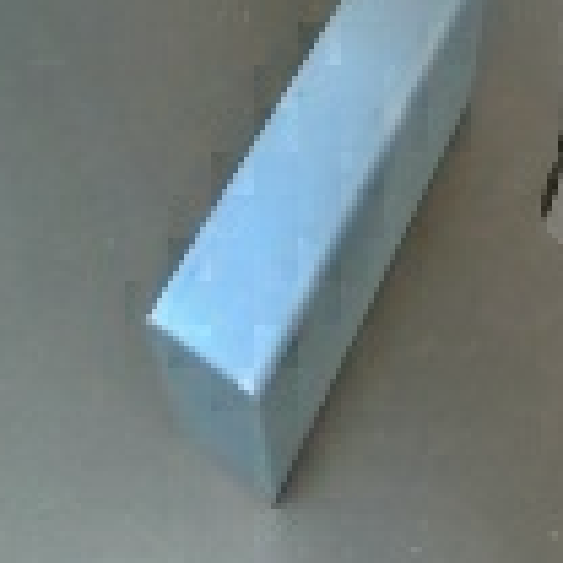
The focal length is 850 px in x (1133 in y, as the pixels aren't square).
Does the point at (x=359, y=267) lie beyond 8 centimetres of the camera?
yes
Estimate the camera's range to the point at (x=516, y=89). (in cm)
Its depth is about 22.9 centimetres.
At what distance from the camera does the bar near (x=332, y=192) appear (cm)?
About 17.0 centimetres from the camera.
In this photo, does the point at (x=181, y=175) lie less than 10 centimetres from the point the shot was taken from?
no
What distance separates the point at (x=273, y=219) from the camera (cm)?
16.8 centimetres, roughly.
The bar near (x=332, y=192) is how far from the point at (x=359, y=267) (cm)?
About 2.0 centimetres.
